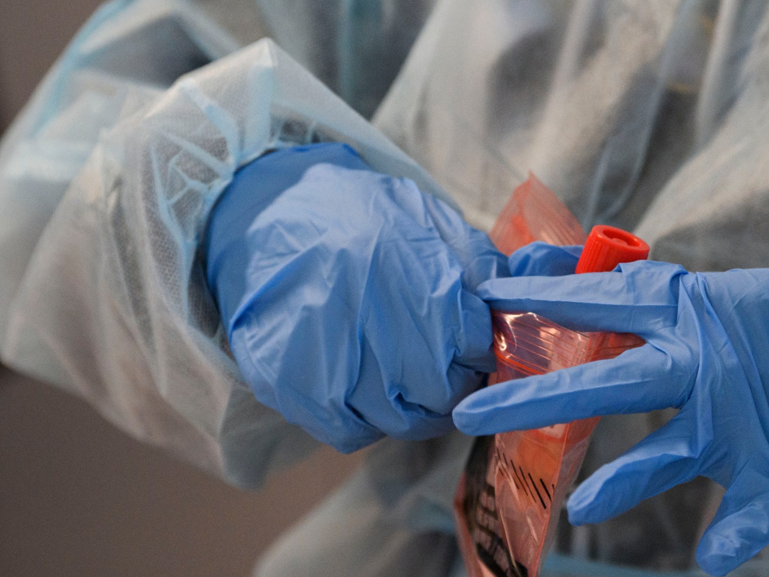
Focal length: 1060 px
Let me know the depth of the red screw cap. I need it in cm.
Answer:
42.9 cm
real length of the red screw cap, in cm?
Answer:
2.8 cm
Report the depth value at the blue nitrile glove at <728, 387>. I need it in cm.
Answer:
41.3 cm
